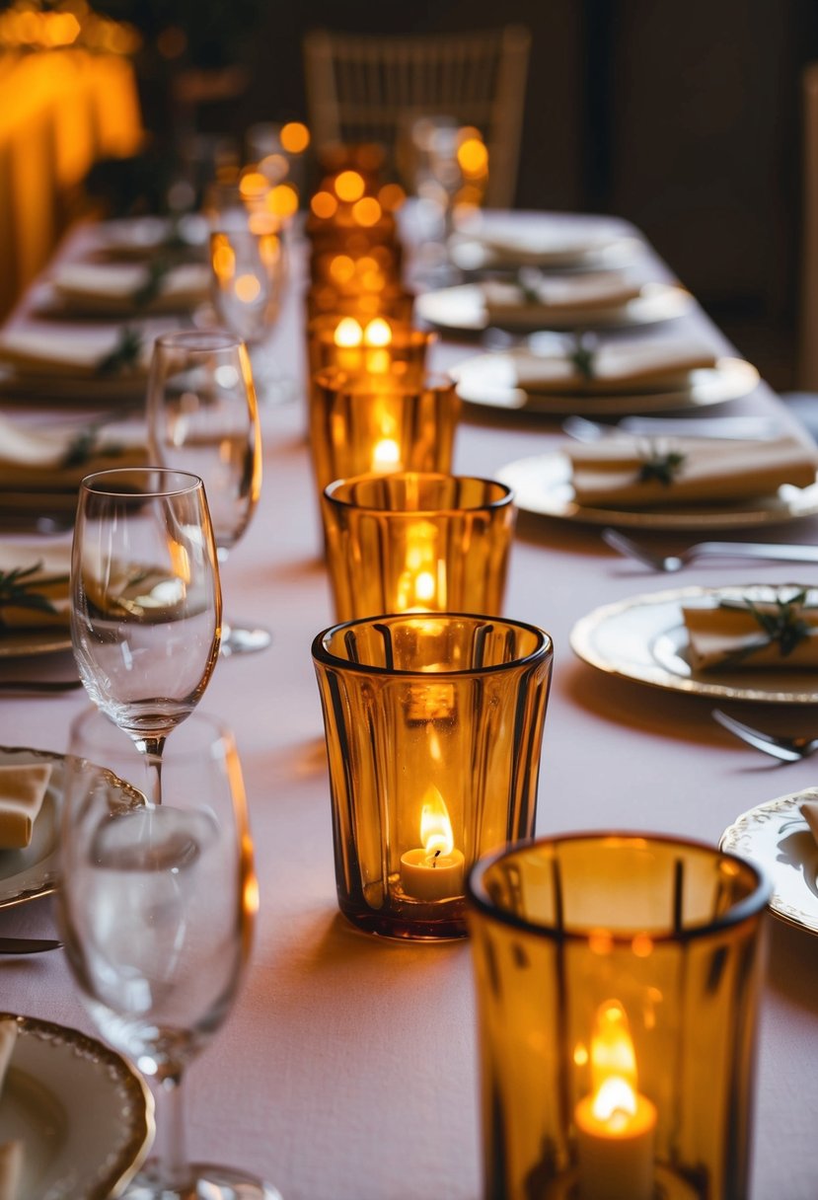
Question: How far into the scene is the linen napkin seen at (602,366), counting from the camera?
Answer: About 174.5 cm.

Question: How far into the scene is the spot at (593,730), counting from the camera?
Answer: About 117.3 cm.

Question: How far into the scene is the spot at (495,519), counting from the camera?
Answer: About 113.7 cm.

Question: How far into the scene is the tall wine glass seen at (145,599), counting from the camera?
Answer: About 104.9 cm.

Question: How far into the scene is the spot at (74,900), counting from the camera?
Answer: About 85.4 cm.

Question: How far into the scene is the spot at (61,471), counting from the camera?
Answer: About 149.1 cm.

